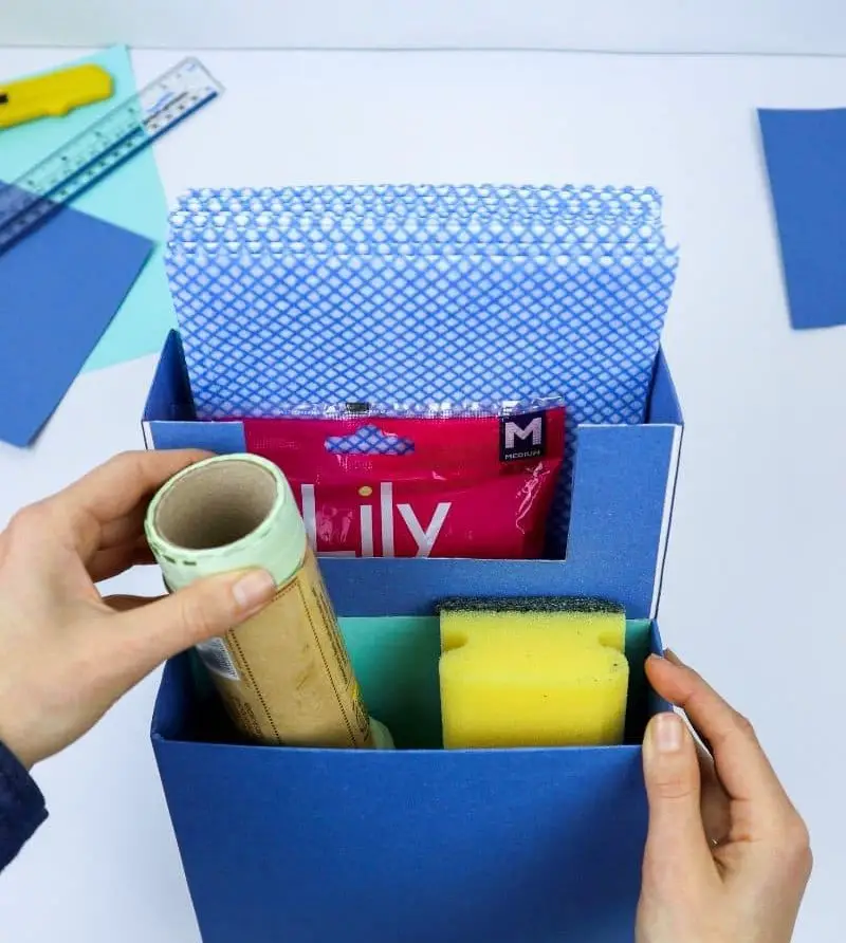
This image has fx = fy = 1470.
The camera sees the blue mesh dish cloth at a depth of 0.540 m.
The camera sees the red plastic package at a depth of 0.586 m.
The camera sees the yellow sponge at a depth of 0.563 m.
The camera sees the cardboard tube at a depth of 0.517 m.
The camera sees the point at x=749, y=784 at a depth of 0.567 m.
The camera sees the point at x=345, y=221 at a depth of 0.536 m.
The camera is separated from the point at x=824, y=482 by 0.771 m.
